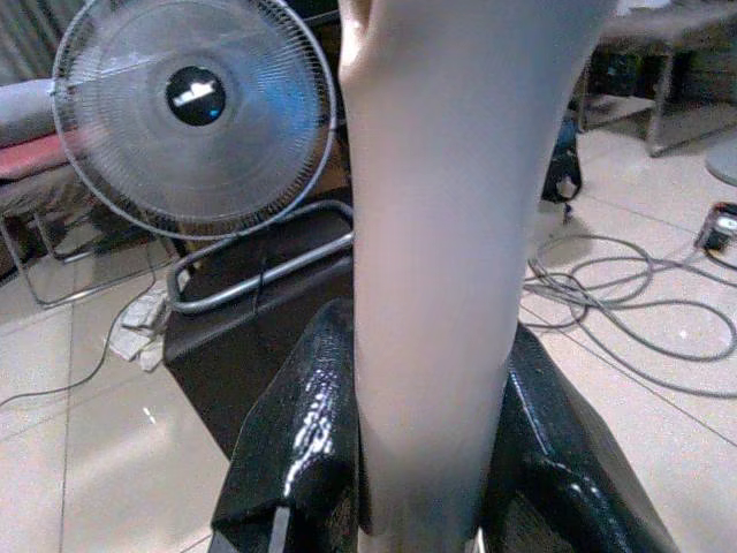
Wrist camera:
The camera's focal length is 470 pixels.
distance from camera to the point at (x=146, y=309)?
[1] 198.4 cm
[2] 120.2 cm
[2]
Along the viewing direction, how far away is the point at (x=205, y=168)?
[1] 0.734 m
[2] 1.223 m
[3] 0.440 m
[1]
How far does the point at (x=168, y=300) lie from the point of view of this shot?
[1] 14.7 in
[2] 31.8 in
[2]
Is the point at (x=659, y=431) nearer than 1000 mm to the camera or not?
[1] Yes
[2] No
[1]
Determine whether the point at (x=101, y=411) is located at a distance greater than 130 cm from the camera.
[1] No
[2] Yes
[1]
